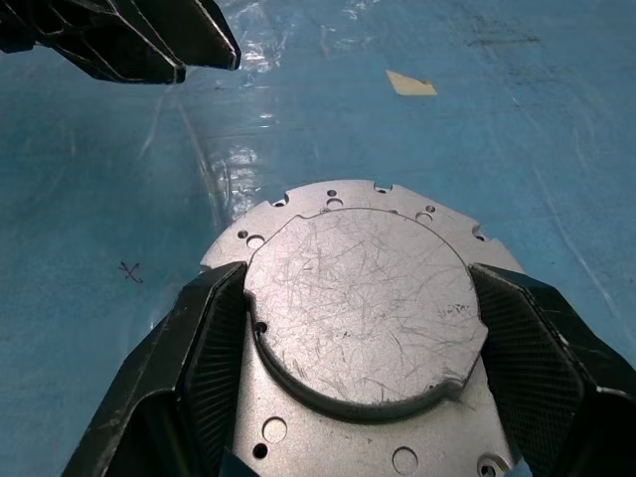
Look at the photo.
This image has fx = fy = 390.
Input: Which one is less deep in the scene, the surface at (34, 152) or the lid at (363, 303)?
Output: the lid at (363, 303)
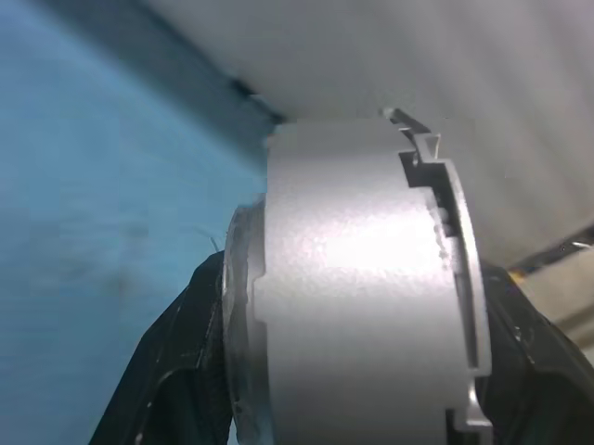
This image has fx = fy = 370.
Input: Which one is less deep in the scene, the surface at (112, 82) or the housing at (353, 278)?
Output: the housing at (353, 278)
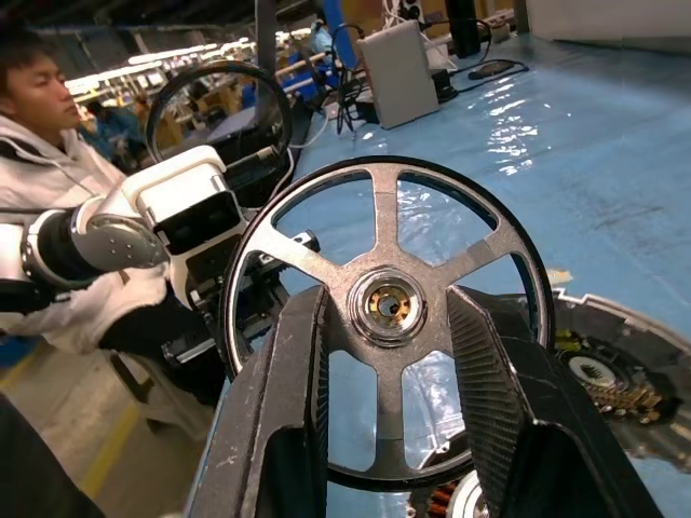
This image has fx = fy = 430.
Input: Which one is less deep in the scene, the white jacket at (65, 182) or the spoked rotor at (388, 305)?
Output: the spoked rotor
